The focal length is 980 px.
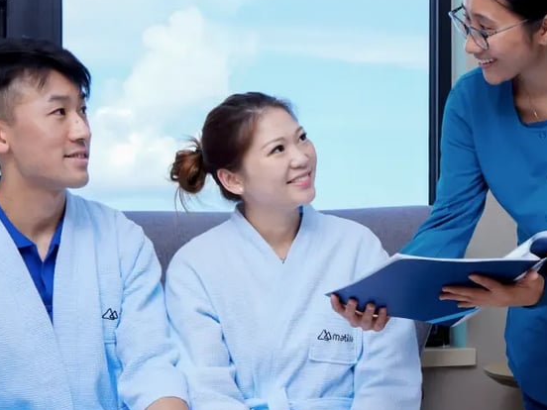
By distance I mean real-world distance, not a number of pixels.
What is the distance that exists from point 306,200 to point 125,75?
875 millimetres

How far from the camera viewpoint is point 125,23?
2.55 m

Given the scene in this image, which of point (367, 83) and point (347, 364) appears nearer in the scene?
point (347, 364)

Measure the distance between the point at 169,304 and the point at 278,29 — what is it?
1.05 metres

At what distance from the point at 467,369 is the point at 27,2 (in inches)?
57.0

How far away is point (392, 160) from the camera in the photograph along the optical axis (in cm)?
272

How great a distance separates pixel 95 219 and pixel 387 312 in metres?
0.59

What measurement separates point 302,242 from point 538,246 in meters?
0.66

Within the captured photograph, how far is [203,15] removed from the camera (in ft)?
8.53

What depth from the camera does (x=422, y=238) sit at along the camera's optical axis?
1.78 m

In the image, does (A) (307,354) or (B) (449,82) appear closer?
(A) (307,354)

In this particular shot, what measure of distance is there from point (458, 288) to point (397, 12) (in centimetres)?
146

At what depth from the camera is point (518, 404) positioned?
100 inches

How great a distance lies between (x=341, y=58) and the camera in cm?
269

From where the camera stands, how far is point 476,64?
8.45 ft

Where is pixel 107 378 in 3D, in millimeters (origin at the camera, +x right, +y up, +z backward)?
(-288, -303, -1728)

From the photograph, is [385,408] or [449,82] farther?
[449,82]

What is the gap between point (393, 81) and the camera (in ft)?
8.95

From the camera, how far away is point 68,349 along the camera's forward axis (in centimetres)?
170

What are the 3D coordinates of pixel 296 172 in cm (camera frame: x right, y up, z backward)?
(4, 6, -188)

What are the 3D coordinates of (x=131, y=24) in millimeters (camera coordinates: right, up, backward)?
(-366, 467, -2557)
